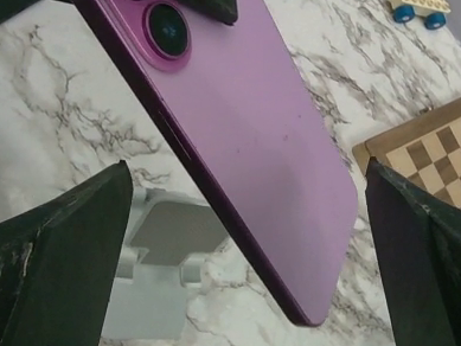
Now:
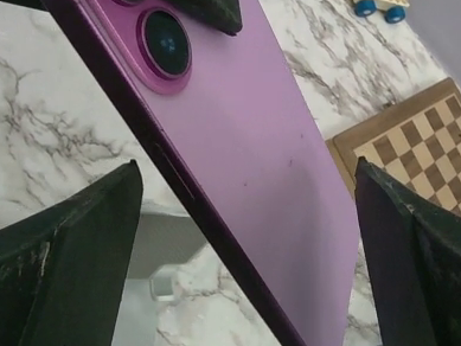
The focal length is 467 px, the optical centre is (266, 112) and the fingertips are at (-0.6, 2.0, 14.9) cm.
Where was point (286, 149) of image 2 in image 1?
[282, 126]
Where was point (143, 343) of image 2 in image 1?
[173, 327]
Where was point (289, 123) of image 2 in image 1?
[287, 105]
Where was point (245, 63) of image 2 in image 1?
[245, 50]
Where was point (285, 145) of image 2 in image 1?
[281, 122]
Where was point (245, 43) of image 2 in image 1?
[246, 33]
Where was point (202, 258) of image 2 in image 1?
[231, 252]
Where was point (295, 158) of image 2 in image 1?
[291, 134]
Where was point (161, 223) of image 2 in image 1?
[188, 212]
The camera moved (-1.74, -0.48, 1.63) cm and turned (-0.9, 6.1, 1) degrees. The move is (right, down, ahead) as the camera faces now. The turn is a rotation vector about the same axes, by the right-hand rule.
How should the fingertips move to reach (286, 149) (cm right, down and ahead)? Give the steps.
Same point in image 1: (282, 126)
Lens distortion: small
Without the rotation = (282, 126) rotated by (0.9, -6.1, -1) degrees = (232, 119)
Disparity in x = 232 - 286 = -54 px
Pixels from centre = 232 - 266 = -34 px
Depth = (focal length · move right - pixels from centre · move ahead) / disparity = (467 · (-1.74) - (-34) · 1.63) / (-54) = (-812.58 - (-55.42)) / (-54) = -757.16 / (-54) = 14.0 cm
Right of the camera = (x - centre x) · depth / focal length = (286 - 266) · 14.0 / 467 = 0.6 cm
Down from the camera = (y - centre y) · depth / focal length = (149 - 112) · 14.0 / 467 = 1.1 cm
Offset = (right, down, depth) - fingertips = (0.6, 1.1, 14.0) - (-0.6, 2.0, 14.9) = (1.2, -0.9, -0.9) cm
Would the fingertips close on that exact spot? maybe
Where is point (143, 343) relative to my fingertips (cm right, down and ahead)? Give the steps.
Same point in image 1: (173, 327)
Lens distortion: small
Without the rotation = (173, 327) rotated by (0.9, -6.1, -1) degrees = (125, 326)
Disparity in x = 125 - 143 = -18 px
Pixels from centre = 125 - 266 = -141 px
Depth = (focal length · move right - pixels from centre · move ahead) / disparity = (467 · (-1.74) - (-141) · 1.63) / (-18) = (-812.58 - (-229.83)) / (-18) = -582.75 / (-18) = 32.4 cm
Right of the camera ≈ -8.6 cm
Down from the camera ≈ 16.2 cm
Offset = (right, down, depth) - fingertips = (-8.6, 16.2, 32.4) - (-0.6, 2.0, 14.9) = (-8.0, 14.2, 17.5) cm
Would the fingertips close on that exact spot? no
